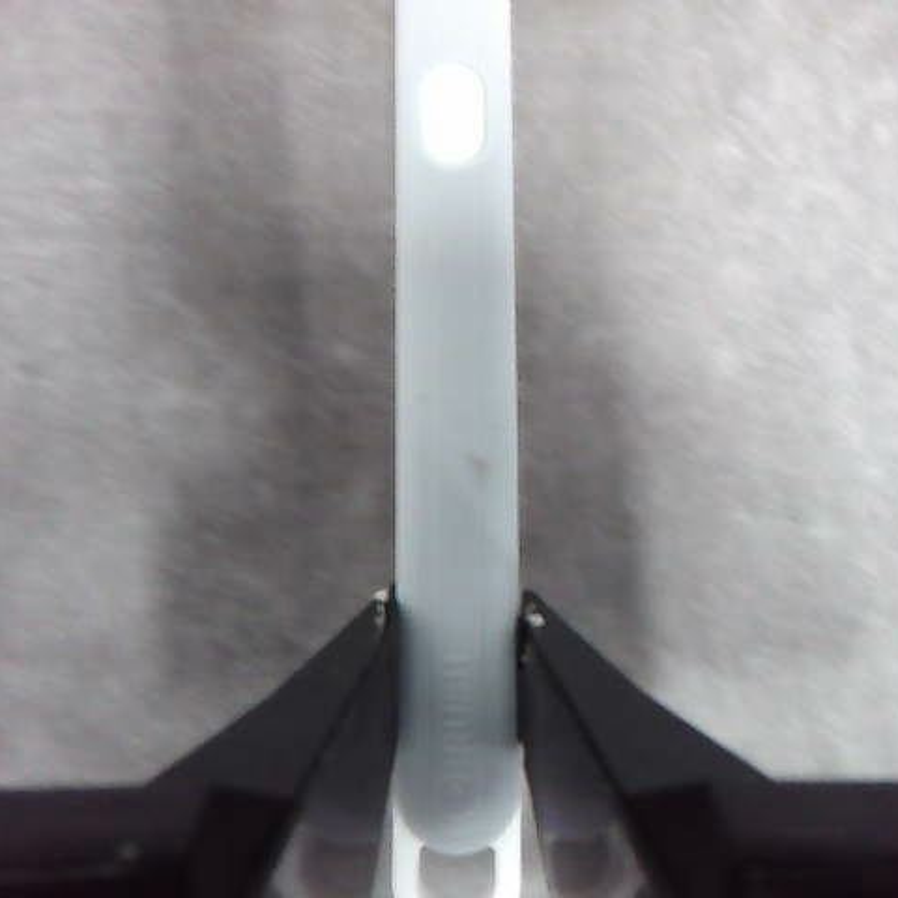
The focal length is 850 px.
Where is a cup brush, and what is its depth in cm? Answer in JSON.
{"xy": [457, 470], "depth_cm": 11.8}
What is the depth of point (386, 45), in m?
0.190
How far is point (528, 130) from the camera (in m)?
0.192
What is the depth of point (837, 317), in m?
0.195
